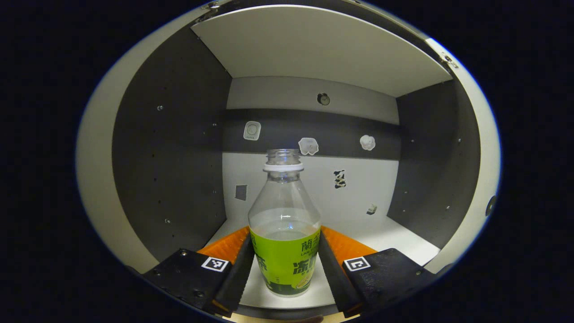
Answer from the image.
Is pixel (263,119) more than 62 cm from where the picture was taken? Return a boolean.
false

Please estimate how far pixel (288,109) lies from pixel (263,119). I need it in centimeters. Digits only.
6.0

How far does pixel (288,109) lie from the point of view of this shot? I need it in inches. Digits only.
11.9

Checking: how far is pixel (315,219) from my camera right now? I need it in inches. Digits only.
4.3

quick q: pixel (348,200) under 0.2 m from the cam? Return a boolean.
false

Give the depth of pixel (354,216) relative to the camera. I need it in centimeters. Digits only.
34.2

